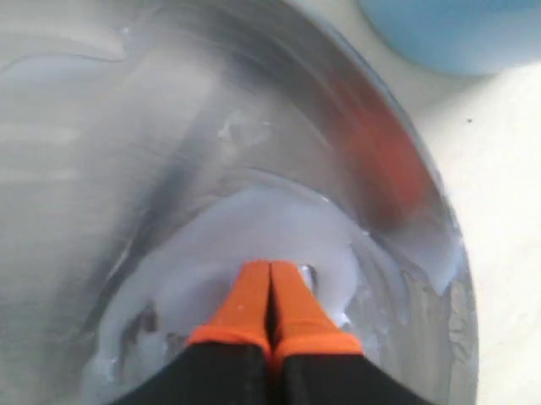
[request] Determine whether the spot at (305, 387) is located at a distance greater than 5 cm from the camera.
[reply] yes
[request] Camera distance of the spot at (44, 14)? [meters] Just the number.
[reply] 0.102
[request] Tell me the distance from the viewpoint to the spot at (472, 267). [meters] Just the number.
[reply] 0.144
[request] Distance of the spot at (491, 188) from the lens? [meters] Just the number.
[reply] 0.144
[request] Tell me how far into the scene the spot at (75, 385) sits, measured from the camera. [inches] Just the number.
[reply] 4.4
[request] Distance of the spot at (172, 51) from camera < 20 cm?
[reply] yes
